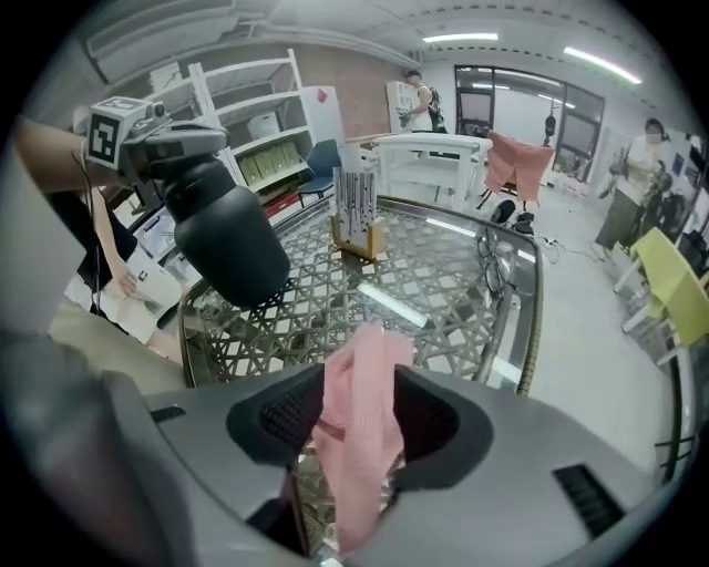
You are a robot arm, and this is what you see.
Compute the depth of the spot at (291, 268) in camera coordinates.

Approximately 32.8 centimeters.

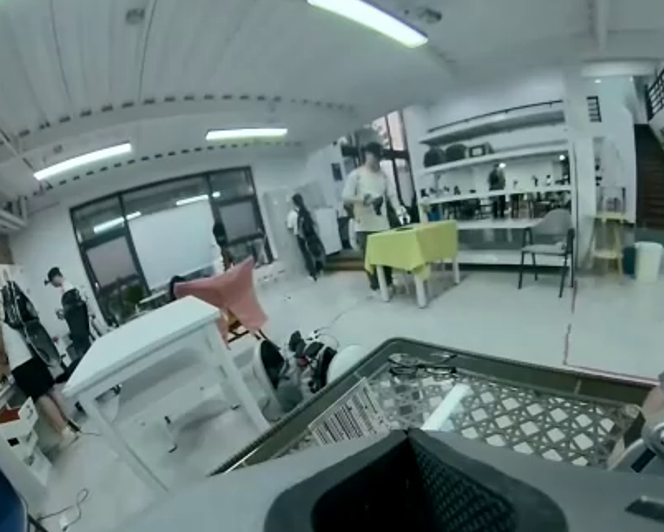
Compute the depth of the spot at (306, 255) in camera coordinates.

Approximately 503.2 centimeters.

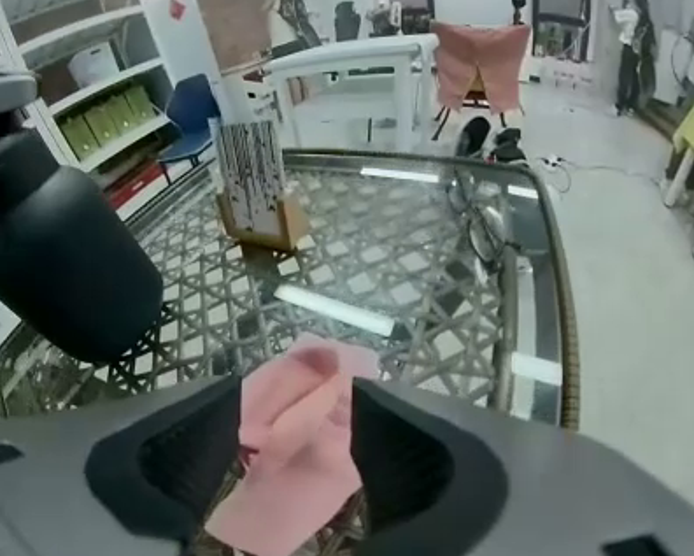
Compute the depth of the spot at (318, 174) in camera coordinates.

Approximately 40.9 centimeters.

